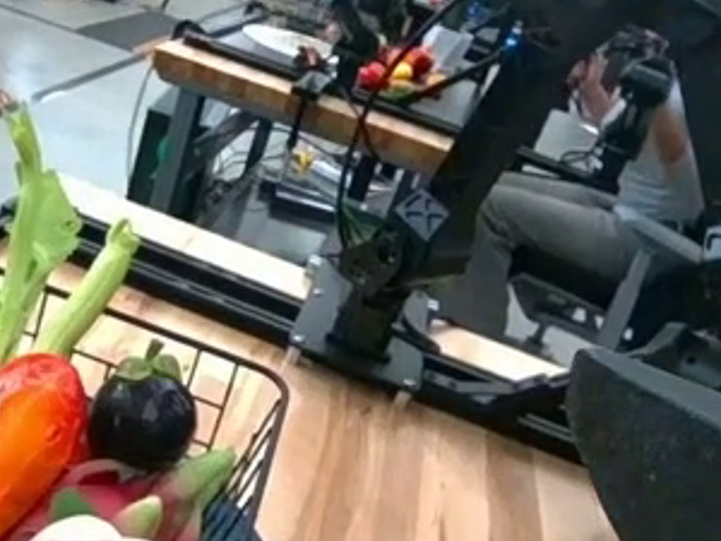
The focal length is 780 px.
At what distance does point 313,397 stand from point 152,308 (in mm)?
174

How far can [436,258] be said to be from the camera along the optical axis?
0.70 m

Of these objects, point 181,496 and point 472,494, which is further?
point 472,494

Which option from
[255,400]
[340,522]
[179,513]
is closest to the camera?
[179,513]

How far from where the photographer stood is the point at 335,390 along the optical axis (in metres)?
0.72

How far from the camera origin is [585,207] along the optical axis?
1958mm

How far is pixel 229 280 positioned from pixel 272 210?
6.998 ft

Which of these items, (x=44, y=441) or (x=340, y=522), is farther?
(x=340, y=522)

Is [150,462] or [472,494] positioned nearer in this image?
[150,462]

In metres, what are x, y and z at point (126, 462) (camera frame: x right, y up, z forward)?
(-0.132, -0.109, 0.425)

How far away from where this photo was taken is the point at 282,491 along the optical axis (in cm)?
57.5

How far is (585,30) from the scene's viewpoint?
0.59 meters

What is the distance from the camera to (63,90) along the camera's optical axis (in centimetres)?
385.9

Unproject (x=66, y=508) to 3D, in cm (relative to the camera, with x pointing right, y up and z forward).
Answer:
(-13.2, -10.7, 33.4)

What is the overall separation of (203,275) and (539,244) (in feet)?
4.24

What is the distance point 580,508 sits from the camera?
2.284ft

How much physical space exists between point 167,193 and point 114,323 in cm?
140.9

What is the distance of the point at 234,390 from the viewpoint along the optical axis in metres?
0.66

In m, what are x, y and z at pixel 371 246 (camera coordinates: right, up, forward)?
(0.007, 0.022, 0.702)

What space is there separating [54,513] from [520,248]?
170.9 cm

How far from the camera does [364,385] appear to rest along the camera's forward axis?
0.74 meters

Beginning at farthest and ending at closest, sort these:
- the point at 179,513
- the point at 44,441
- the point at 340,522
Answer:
1. the point at 340,522
2. the point at 179,513
3. the point at 44,441

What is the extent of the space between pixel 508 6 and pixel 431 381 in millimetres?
339
